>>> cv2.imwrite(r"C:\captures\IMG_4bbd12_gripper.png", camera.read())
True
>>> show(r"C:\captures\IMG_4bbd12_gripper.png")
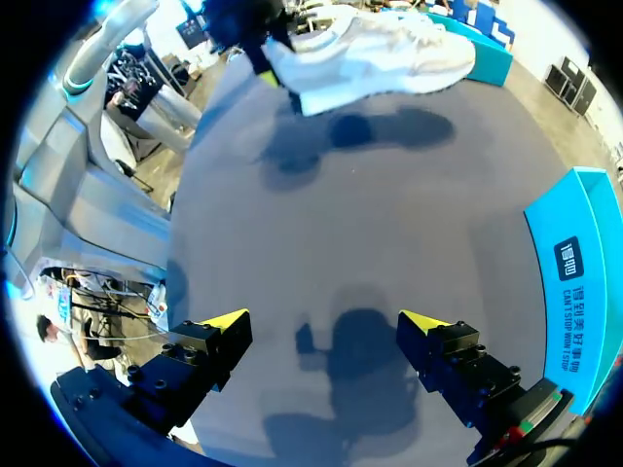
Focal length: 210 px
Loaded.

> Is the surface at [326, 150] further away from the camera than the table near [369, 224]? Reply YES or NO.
YES
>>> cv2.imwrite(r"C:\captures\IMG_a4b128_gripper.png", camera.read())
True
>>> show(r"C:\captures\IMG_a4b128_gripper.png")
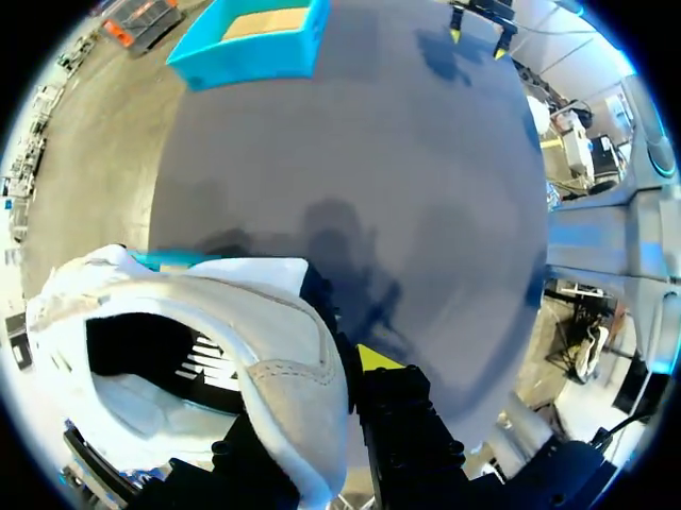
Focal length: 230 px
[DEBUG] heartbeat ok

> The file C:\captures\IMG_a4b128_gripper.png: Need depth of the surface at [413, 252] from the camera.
I'd estimate 393 mm.
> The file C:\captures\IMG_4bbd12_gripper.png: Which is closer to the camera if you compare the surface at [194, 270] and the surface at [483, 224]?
The closer one is the surface at [483, 224].
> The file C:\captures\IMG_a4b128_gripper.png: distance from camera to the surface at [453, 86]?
Looks like 368 mm.
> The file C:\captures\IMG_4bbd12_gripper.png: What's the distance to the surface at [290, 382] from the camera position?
It's roughly 215 mm from the lens.
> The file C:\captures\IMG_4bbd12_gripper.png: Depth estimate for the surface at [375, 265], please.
About 244 mm from the camera.
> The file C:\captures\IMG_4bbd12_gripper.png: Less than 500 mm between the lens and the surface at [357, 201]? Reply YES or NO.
YES
